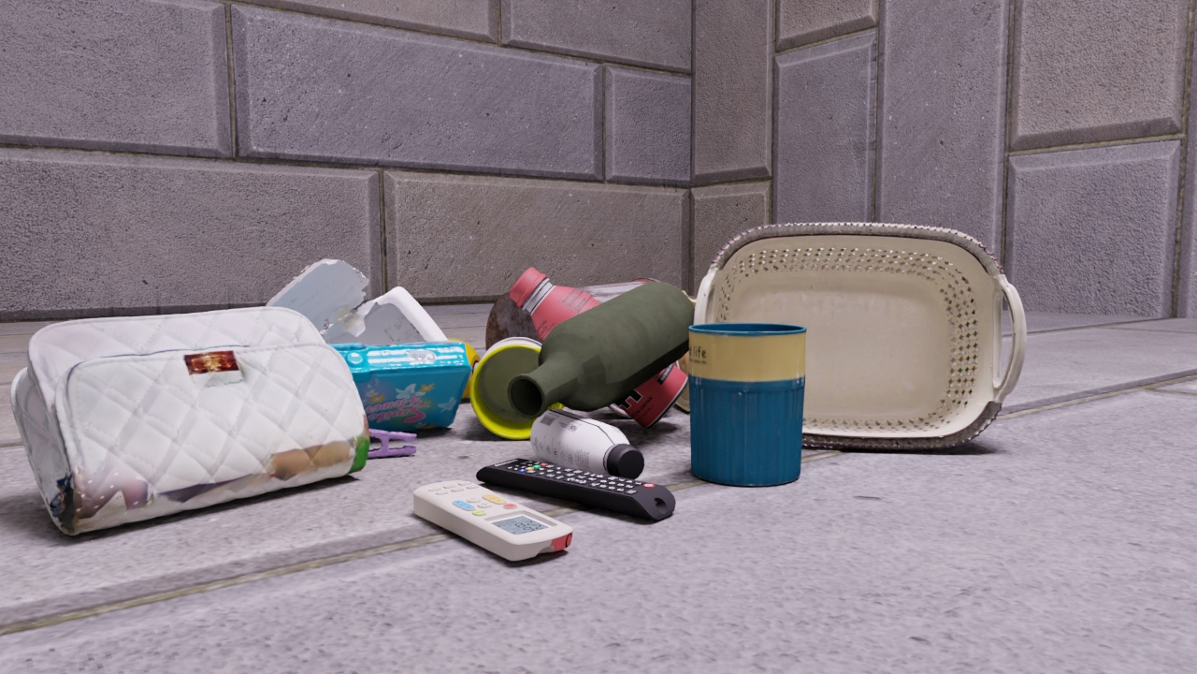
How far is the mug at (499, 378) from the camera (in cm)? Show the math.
Edge pixels: (507, 338), (507, 439)
Actual span ≈ 9.2 cm
Span in pixels = 439 - 338 = 101 px
Focal length ≈ 860 px
Distance = focal length * actual span / span in pixels = 860 * 9.2 / 101 = 78.3 cm
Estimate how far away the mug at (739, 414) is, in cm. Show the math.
Edge pixels: (746, 322), (746, 486)
Actual span ≈ 11.9 cm
Span in pixels = 486 - 322 = 164 px
Distance = focal length * actual span / span in pixels = 860 * 11.9 / 164 = 62.4 cm
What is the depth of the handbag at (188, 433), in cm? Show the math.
Edge pixels: (22, 442), (350, 372)
Actual span ≈ 21.9 cm
Span in pixels = sqrt((350 - 22)^2 + (442 - 372)^2) = 335 px
Distance = focal length * actual span / span in pixels = 860 * 21.9 / 335 = 56.2 cm
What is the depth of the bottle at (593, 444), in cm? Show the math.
Edge pixels: (531, 429), (644, 461)
Actual span ≈ 8.3 cm
Span in pixels = sqrt((644 - 531)^2 + (461 - 429)^2) = 117 px
Distance = focal length * actual span / span in pixels = 860 * 8.3 / 117 = 61.0 cm
